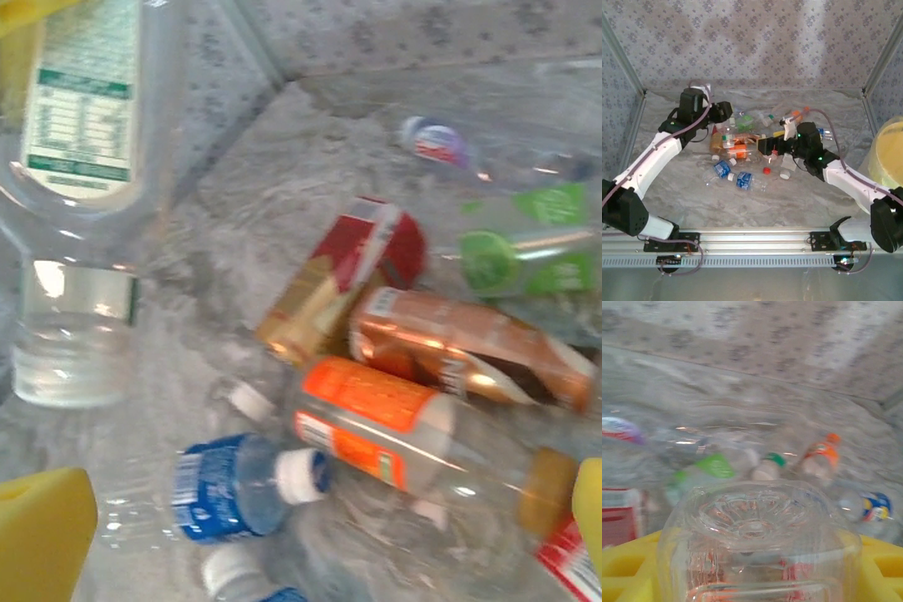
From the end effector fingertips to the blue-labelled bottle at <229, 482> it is 209 millimetres.
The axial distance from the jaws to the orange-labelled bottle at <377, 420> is 139 millimetres.
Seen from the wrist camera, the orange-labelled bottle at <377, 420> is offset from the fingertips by 26 millimetres to the right.
